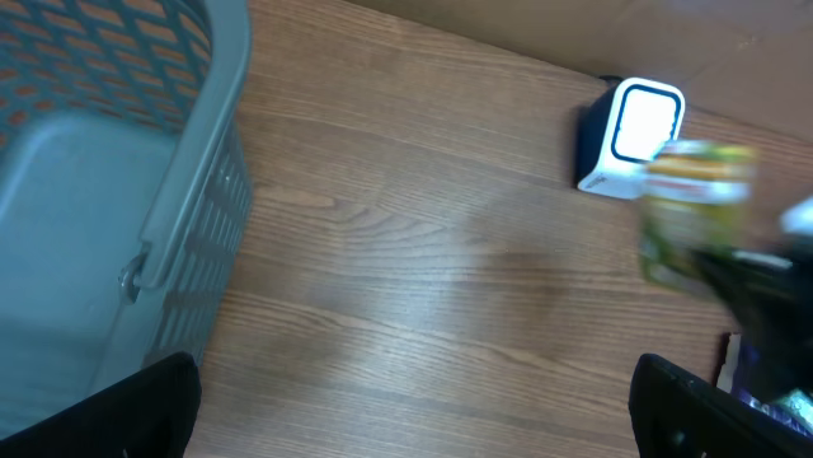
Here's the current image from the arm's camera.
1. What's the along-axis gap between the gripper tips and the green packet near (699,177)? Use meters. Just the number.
0.200
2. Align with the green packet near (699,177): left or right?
right
